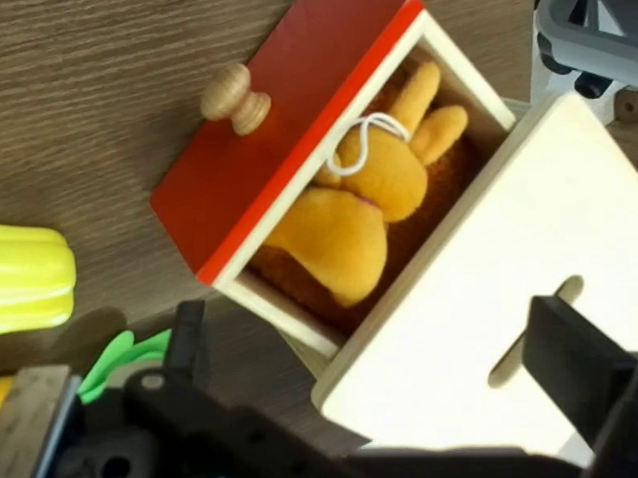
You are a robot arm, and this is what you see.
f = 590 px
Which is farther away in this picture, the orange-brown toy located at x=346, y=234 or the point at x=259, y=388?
The point at x=259, y=388 is farther.
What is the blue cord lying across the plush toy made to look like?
The cord lying across the plush toy is white, not blue, and it just looks like a thin loop of string.
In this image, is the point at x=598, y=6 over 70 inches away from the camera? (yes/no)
no
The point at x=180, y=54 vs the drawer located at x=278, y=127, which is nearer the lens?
The drawer located at x=278, y=127 is closer.
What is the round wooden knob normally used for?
Pulling something open
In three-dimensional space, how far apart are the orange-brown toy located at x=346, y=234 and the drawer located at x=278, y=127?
I'd say 1.9 inches.
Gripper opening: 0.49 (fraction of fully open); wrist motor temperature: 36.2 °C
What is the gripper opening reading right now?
The gripper opening reads 0.49 of fully open.
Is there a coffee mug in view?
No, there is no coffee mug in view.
